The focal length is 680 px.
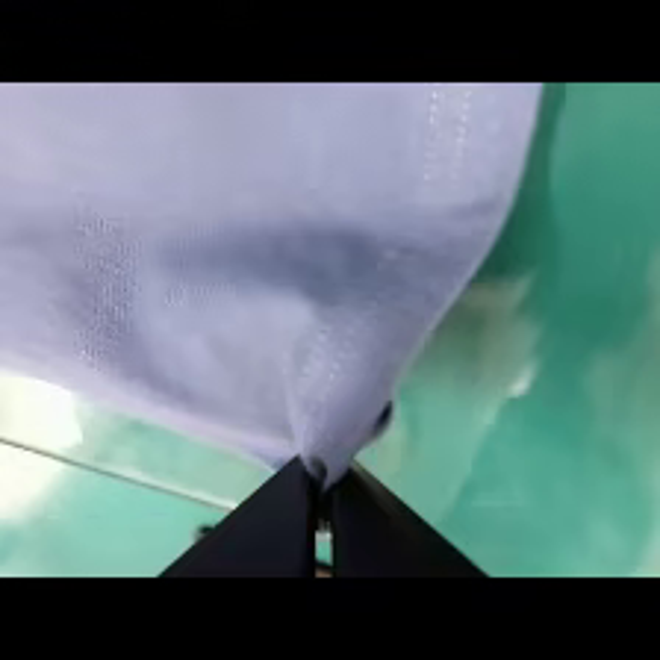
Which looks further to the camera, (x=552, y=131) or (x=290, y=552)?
(x=552, y=131)

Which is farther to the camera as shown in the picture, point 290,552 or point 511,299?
point 511,299

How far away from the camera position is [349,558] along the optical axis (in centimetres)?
11.1

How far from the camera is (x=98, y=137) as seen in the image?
189 mm

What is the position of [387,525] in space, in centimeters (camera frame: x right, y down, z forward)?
(1.8, 2.8, 12.0)

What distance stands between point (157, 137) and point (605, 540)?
202 millimetres

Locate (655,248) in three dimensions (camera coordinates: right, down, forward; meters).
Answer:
(0.094, -0.030, 0.173)

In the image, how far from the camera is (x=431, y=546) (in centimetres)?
11.1

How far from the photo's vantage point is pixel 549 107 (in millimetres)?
160

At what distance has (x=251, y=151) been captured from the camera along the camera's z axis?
0.183 metres

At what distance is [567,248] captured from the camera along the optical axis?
0.180 m

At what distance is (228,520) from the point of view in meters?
0.123

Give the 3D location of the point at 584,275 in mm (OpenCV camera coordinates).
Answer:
(81, -25, 183)

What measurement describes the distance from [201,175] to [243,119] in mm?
20

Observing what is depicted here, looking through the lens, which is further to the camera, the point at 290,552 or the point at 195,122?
the point at 195,122

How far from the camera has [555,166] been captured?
168 mm

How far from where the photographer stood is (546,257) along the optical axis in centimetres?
18.3

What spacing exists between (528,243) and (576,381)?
0.049 metres

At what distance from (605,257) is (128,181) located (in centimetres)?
13.3

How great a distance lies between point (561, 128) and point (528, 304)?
50mm
